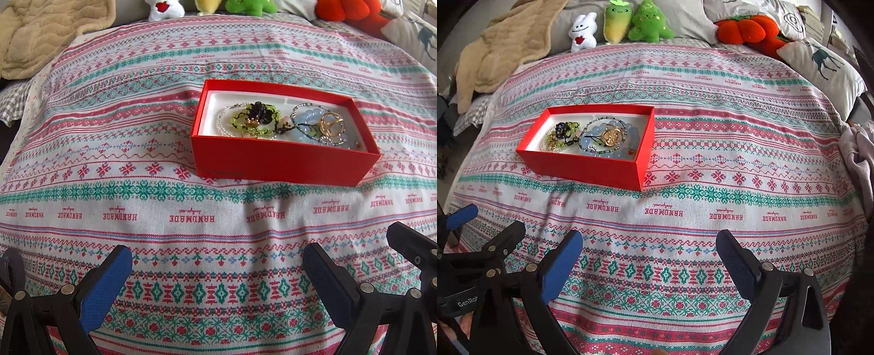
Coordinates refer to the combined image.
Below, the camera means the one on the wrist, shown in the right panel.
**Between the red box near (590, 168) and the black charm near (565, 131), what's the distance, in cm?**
Approx. 7.8 centimeters

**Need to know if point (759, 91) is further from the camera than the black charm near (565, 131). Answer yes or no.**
Yes

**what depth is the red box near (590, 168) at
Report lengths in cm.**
Approx. 17.6 centimeters

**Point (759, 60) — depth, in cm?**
Approx. 28.1 centimeters

